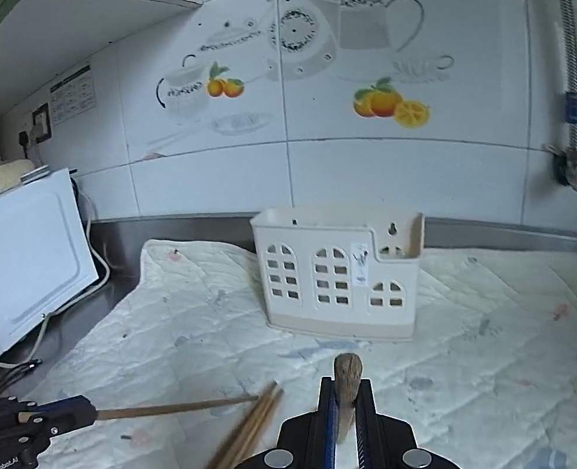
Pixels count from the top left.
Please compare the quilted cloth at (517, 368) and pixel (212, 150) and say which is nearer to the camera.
The quilted cloth at (517, 368)

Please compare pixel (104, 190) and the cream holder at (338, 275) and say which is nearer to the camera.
The cream holder at (338, 275)

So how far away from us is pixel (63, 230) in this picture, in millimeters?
Around 603 mm

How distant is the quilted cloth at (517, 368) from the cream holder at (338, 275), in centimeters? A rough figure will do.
Around 23 cm

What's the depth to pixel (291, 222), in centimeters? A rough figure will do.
Around 46 cm

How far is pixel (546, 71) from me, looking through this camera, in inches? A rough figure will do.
Around 13 in

